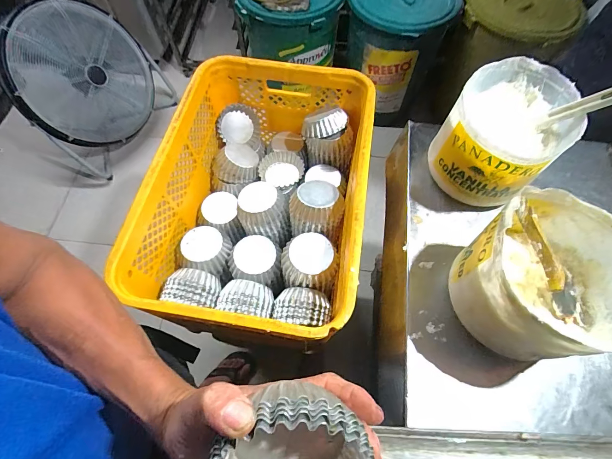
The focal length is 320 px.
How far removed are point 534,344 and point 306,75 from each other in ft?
1.955

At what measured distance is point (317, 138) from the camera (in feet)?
2.191

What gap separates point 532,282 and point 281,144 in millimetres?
587

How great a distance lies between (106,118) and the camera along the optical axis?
5.002 feet

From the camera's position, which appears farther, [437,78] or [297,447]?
[437,78]

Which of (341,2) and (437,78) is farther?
(437,78)

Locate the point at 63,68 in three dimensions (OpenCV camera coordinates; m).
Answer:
(-0.981, -0.652, 1.281)

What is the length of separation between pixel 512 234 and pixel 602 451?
25.0 cm

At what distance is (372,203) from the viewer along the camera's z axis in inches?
59.19

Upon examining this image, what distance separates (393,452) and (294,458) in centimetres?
16.0

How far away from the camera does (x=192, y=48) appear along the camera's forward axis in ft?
5.922

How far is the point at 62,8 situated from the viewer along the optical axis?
124.3 cm

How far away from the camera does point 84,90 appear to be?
137.7cm

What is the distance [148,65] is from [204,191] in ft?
3.814

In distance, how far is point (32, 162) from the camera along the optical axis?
1.558 meters

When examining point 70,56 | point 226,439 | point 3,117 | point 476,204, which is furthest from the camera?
point 3,117

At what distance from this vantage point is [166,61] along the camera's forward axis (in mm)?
1805

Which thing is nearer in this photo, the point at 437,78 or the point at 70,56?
the point at 70,56

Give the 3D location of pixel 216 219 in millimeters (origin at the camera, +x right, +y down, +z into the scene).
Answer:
(-183, -21, 649)

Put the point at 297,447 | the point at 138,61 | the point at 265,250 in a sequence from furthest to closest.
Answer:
the point at 138,61, the point at 265,250, the point at 297,447

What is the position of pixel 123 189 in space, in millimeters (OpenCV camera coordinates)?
(-892, -195, 1545)

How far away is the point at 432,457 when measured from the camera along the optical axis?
32.5cm

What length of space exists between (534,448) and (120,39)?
1.864 meters
